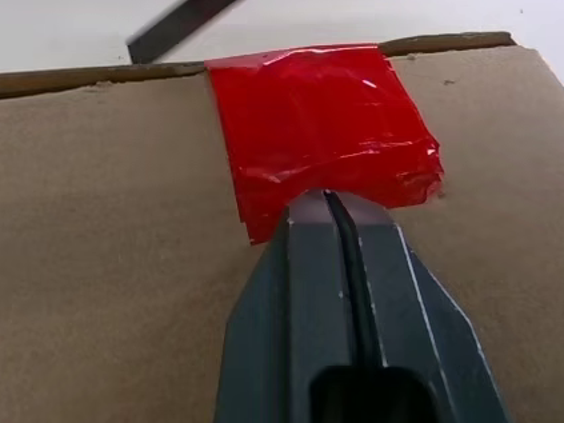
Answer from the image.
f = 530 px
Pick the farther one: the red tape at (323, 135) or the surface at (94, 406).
the red tape at (323, 135)
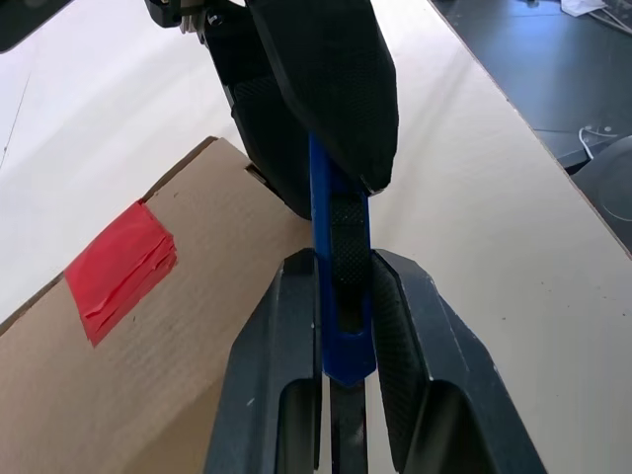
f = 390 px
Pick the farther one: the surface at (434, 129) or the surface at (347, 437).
the surface at (434, 129)
